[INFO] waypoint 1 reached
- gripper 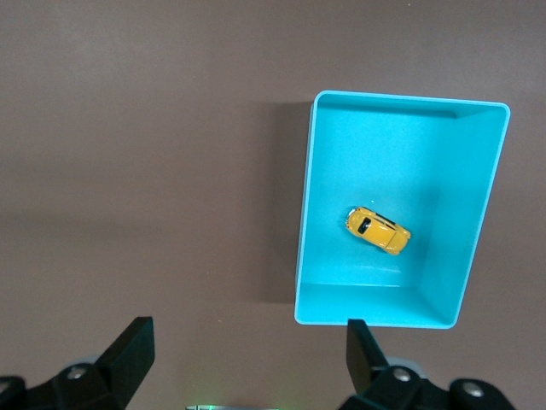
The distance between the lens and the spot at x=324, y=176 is 517 mm.
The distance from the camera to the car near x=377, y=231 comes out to 504 mm.
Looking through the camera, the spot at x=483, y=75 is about 479 mm away.
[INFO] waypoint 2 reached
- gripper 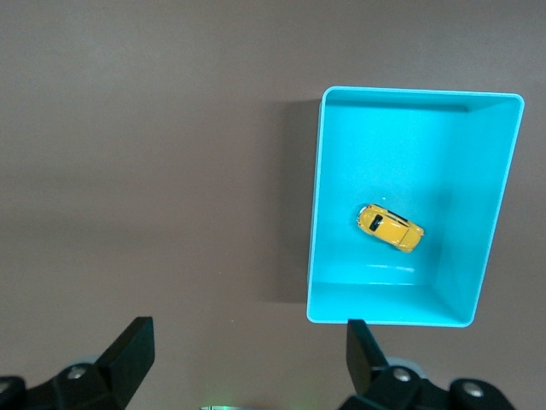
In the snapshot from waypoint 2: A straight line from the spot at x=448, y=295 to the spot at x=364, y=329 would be 463 mm long.
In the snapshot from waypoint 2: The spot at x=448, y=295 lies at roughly 520 mm from the camera.
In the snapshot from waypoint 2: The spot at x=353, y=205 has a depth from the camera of 528 mm.
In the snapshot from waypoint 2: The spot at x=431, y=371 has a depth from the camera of 606 mm.
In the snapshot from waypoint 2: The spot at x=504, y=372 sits 606 mm from the camera.
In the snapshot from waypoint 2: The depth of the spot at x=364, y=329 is 134 mm.
